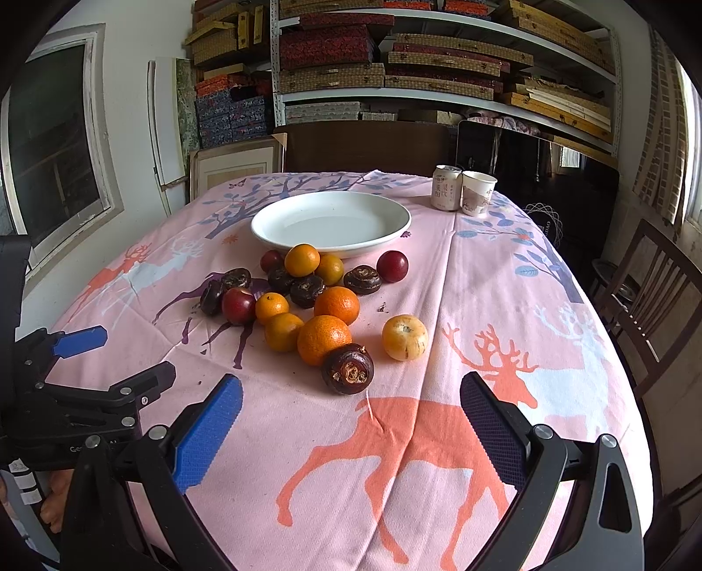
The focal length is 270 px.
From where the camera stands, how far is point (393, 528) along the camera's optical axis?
0.124 m

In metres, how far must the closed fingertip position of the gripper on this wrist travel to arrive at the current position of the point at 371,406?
0.091

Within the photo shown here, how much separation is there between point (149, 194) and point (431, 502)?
5.635ft

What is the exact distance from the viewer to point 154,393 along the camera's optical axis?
12.0cm

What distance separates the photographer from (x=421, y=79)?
0.928 m

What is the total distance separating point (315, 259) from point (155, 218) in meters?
1.493

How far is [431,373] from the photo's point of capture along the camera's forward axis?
0.228 meters

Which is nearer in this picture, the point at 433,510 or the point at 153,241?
the point at 433,510

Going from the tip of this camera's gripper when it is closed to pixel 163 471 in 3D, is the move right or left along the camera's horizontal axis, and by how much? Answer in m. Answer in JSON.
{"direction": "left", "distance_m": 0.051}

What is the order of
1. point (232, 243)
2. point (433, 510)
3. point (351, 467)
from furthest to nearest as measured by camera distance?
1. point (232, 243)
2. point (351, 467)
3. point (433, 510)

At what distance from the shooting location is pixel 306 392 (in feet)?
0.701

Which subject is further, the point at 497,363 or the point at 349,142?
the point at 349,142

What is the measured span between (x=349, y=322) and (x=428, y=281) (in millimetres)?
132

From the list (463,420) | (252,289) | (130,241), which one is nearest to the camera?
(463,420)

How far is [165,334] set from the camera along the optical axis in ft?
0.874

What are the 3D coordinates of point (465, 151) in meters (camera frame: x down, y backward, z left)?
(-0.672, -1.020, -0.510)

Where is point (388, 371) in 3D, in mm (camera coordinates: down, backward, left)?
(64, -233, -31)

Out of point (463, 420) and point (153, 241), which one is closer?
point (463, 420)

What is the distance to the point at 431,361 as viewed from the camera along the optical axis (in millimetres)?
238

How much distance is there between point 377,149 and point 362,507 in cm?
135.9

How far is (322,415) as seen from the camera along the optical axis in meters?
0.198

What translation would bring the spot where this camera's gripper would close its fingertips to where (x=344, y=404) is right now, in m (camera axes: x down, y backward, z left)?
(0.048, -0.078, 0.008)

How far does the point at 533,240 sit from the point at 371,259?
302 millimetres

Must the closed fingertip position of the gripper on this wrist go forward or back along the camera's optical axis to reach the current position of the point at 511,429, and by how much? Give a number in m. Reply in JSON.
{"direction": "back", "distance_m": 0.061}

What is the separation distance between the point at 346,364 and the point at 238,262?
0.875 ft

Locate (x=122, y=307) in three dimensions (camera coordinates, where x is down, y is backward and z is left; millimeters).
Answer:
(12, -301, 352)

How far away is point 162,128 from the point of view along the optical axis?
3.356 ft
